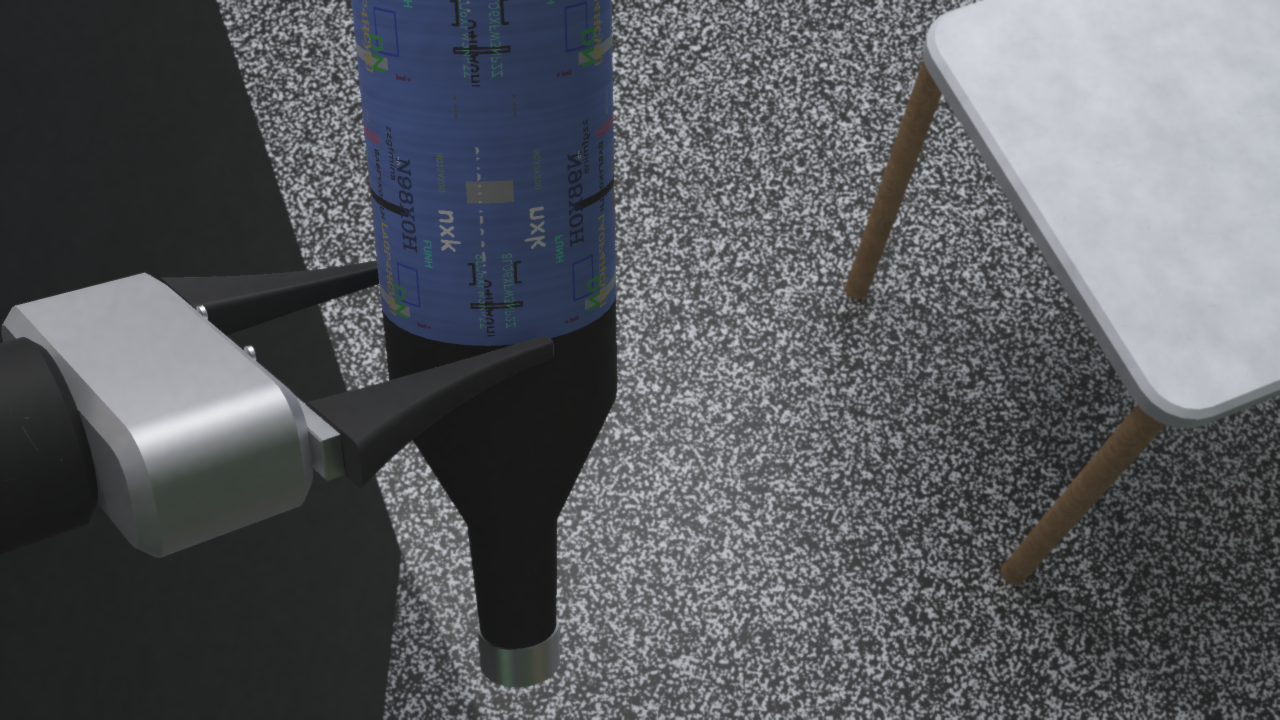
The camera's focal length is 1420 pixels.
(1) How far is the bottle at <498, 269> from where the picture was taken?
Solution: about 41.7 cm
(2) Depth to the surface at <62, 169>, please.
Solution: about 54.3 cm
(3) Is the camera closer to the surface at <1032, 665> than to the surface at <471, 145>?
Solution: no
(4) What's the depth of the surface at <511, 644> in this frame?
Solution: about 50.9 cm
